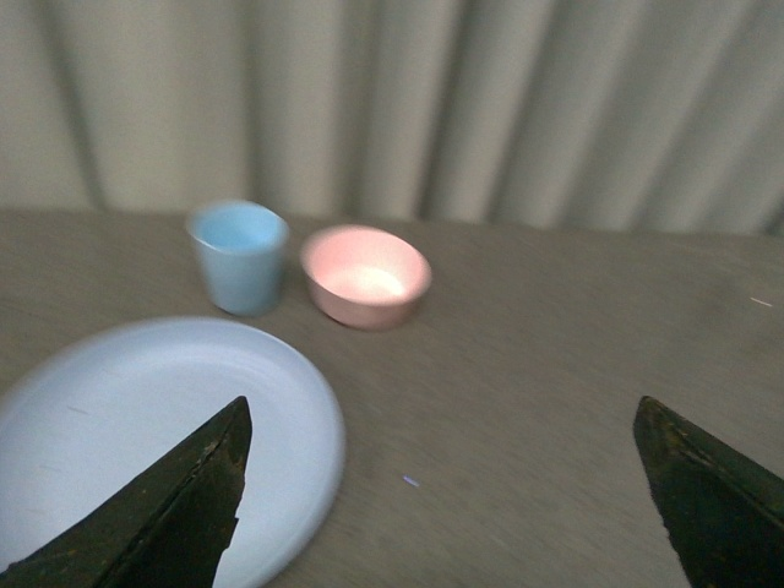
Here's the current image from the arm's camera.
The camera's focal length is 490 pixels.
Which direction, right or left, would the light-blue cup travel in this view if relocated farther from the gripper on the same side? left
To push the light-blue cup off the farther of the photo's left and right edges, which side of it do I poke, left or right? left
